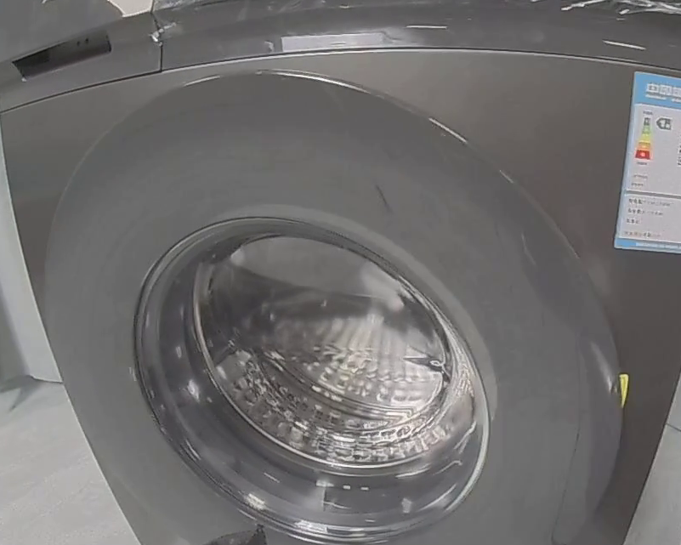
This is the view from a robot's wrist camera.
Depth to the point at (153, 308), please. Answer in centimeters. ~36.9cm.
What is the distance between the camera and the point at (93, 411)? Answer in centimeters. ~39.8cm.
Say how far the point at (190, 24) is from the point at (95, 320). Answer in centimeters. ~23.8cm.
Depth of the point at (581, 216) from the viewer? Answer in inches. ~9.4in.
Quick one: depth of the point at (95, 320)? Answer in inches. ~14.3in.
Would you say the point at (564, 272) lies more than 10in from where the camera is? No.
